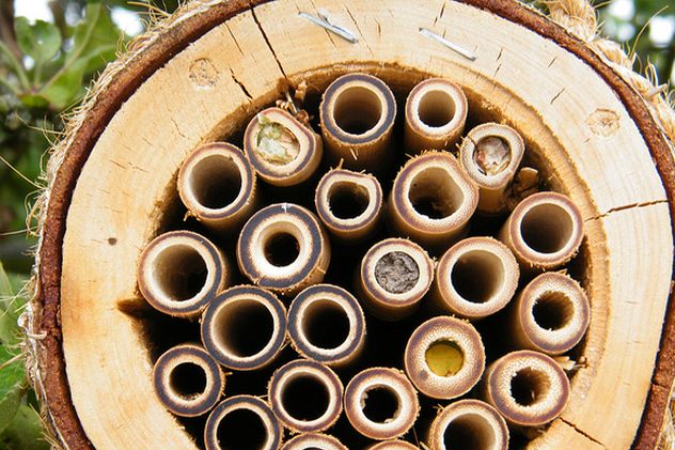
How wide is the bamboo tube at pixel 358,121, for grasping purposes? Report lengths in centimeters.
It's about 1.7 cm across.
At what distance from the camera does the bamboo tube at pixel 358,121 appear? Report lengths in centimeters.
26.9 cm.
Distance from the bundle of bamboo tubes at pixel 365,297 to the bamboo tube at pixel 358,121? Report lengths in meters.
Best guess: 0.042 m.
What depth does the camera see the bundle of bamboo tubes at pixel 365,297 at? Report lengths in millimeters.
Somewhere near 262 mm.
